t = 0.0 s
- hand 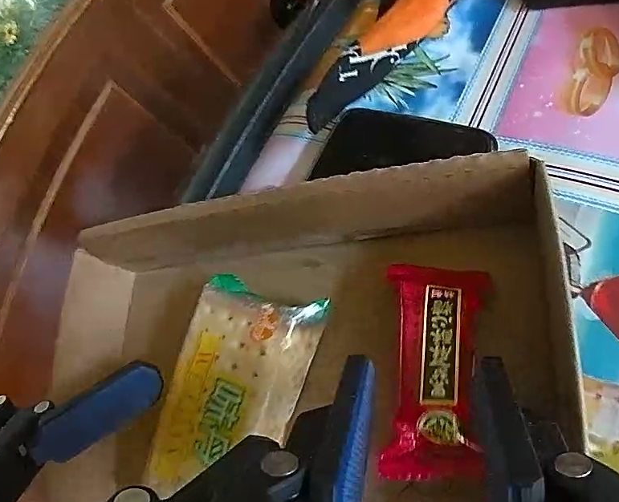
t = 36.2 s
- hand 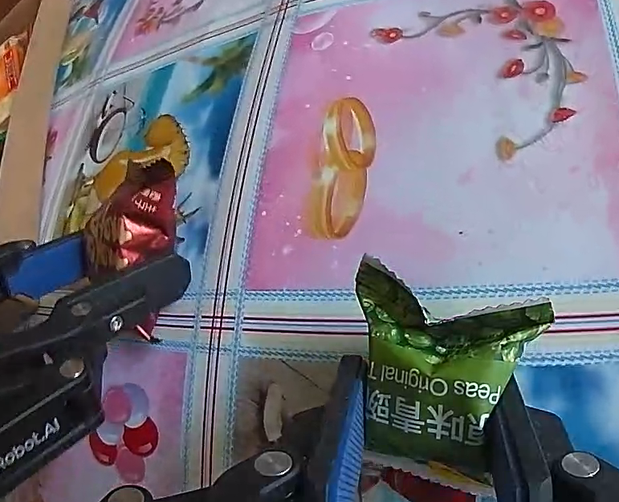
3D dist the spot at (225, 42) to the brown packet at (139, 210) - 4.3 inches
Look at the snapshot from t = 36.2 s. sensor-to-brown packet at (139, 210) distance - 6.5 inches
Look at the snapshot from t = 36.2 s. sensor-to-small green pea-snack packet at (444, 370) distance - 3.7 inches
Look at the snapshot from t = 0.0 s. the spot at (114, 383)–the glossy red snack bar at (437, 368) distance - 4.5 inches
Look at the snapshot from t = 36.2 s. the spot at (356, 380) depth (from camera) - 4.1 inches
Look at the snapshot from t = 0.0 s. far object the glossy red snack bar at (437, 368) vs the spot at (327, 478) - the glossy red snack bar at (437, 368)
